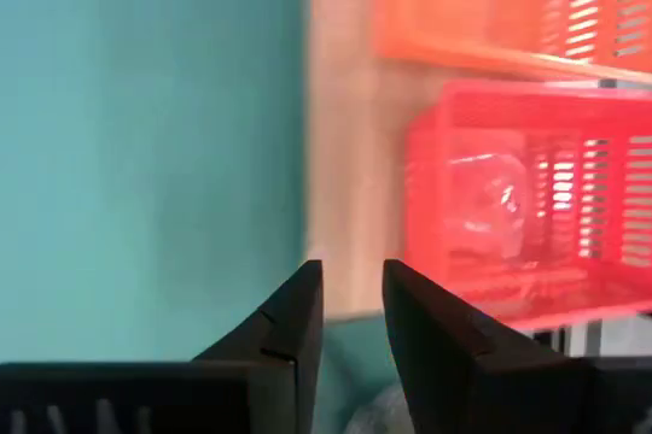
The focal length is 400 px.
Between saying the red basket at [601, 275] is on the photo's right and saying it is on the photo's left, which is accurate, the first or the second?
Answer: the first
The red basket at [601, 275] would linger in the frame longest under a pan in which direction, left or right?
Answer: right
